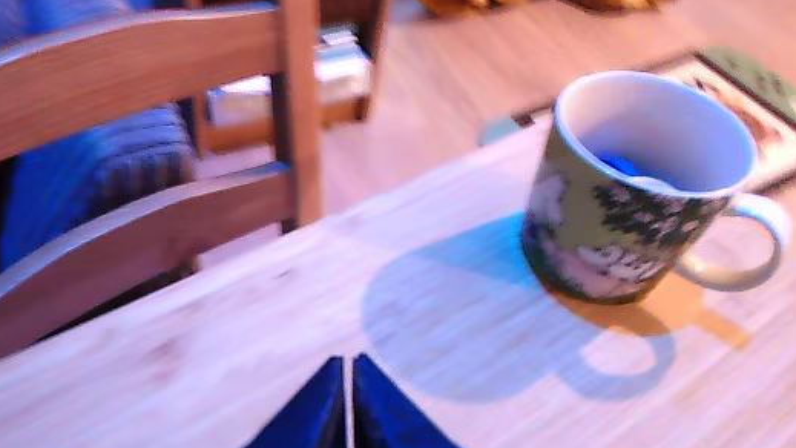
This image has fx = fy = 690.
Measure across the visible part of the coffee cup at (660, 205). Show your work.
Physical size ~ 10.1 cm
Endpoints: (634, 300), (695, 86)
Apparent size = sqrt((695 - 634)**2 + (300 - 86)**2) = 223 px
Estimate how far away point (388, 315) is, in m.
0.320
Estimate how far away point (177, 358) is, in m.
0.295
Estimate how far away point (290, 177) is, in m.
0.553
